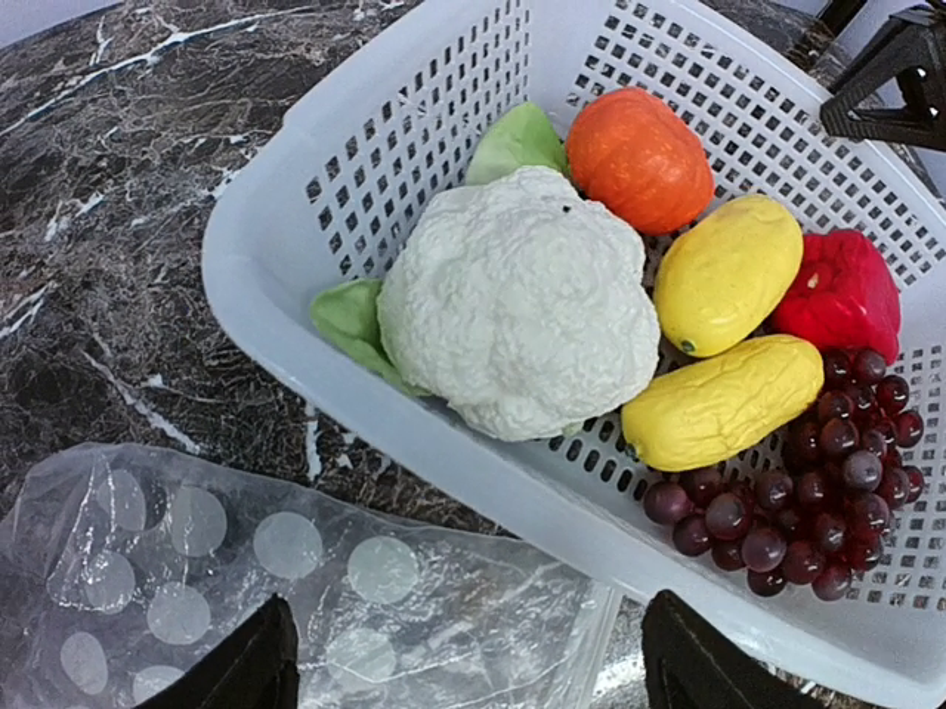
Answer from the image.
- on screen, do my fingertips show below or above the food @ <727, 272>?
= Below.
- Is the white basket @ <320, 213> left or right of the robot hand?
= left
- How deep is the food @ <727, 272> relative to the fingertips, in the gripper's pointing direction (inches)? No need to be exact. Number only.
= 6
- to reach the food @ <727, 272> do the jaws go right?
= Yep.
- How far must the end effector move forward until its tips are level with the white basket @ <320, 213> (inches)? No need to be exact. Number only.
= 4
